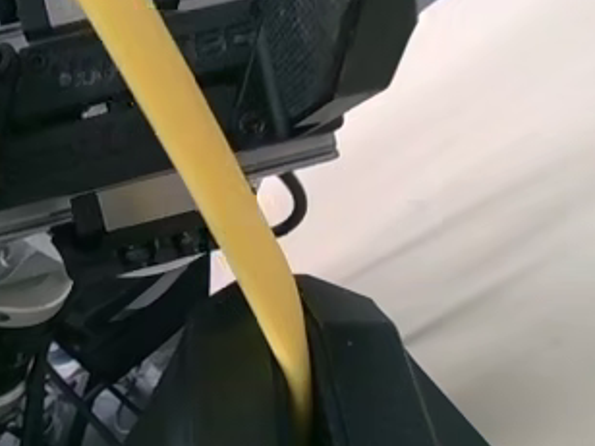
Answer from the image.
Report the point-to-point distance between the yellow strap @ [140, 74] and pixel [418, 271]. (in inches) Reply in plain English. The straight-line distance between the yellow strap @ [140, 74] and pixel [418, 271] is 11.2 inches.
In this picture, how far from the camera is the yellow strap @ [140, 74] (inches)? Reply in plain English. The image puts the yellow strap @ [140, 74] at a depth of 2.5 inches.
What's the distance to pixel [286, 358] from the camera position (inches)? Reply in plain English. Along the camera's viewing axis, pixel [286, 358] is 2.8 inches out.
